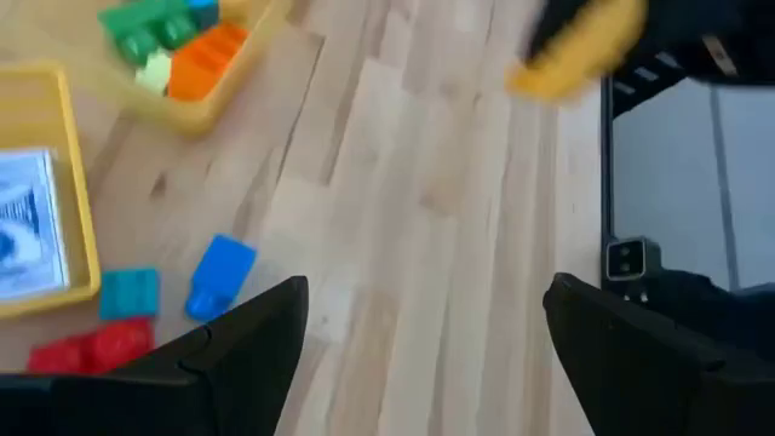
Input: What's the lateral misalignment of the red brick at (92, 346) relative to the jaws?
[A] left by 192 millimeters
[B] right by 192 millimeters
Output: A
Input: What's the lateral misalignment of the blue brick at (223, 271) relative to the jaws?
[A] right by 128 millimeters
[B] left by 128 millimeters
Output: B
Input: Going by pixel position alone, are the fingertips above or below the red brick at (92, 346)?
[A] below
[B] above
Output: B
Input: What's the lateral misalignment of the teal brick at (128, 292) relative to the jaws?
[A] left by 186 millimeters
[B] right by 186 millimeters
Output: A
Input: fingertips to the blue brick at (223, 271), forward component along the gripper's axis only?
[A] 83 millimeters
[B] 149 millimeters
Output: B
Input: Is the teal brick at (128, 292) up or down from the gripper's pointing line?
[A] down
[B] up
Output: A
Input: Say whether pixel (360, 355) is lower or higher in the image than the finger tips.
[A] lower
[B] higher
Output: A
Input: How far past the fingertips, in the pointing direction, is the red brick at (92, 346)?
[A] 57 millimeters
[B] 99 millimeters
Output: B
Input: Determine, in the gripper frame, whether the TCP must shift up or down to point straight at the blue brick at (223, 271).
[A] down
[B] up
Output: A
